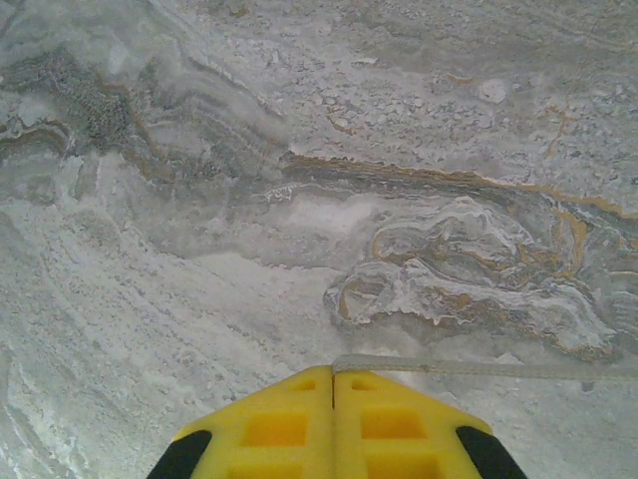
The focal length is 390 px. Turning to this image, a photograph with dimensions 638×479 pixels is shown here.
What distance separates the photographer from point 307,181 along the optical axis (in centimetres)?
16.7

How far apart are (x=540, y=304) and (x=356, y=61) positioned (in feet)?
0.405

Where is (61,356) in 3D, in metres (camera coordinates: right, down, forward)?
(-0.123, 0.055, 0.182)

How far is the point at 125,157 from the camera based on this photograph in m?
0.187

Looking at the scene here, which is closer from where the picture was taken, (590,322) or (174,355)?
(590,322)

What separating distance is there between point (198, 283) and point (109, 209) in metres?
0.060

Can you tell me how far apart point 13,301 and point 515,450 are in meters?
0.232

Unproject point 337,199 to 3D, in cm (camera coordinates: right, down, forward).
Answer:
(0.6, -1.7, 16.3)

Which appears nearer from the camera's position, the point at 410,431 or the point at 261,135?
the point at 410,431

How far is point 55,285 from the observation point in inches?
7.34

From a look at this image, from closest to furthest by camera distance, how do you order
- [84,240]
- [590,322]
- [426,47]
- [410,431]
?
[410,431] < [590,322] < [426,47] < [84,240]

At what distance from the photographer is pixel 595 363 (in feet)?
0.453

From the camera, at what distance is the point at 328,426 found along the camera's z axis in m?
0.064

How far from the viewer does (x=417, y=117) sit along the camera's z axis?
0.527 ft

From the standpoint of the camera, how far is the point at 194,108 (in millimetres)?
182

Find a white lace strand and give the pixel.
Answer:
(497,368)

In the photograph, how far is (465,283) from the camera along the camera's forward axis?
0.491 ft

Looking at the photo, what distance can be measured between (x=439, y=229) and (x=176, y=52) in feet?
0.487
